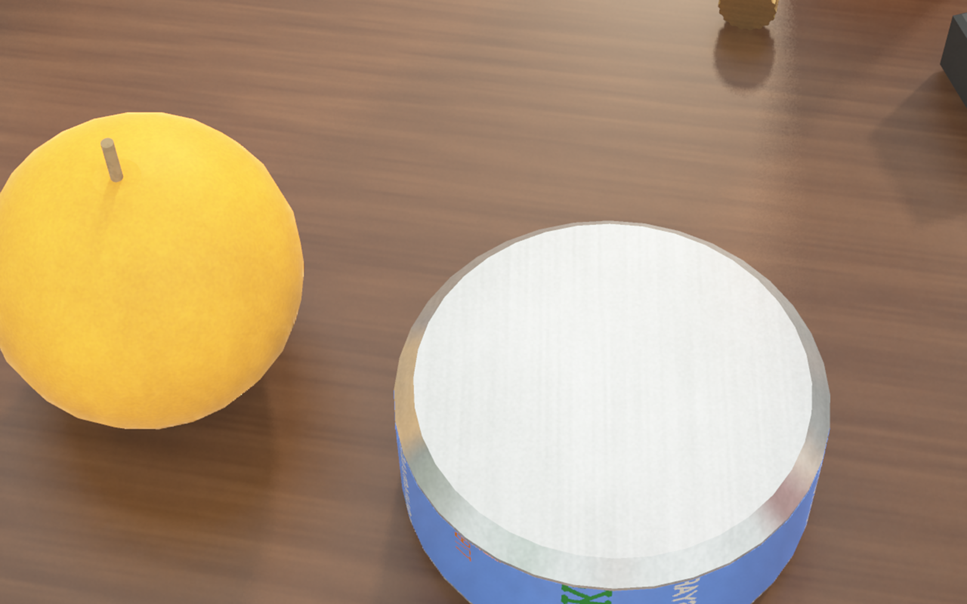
Prompt: How far off is the can located at <610, 421> from the spot at <147, 402>? Measure in cm.
Response: 9.0 centimetres

Prompt: How far off is the spot at <910, 559> from the spot at <129, 399>? Measure in cm.
Response: 15.9 centimetres

Prompt: How far off is the spot at <250, 382> from the spot at <675, 421>? Measure in cm.
Response: 8.8 centimetres

Prompt: How far off is the spot at <656, 255> from the spot at <307, 305>? Measure in cm.
Response: 8.4 centimetres

Prompt: Checking: how far is the spot at <129, 399> from my camera right now? Measure in cm.
Response: 35.7 centimetres

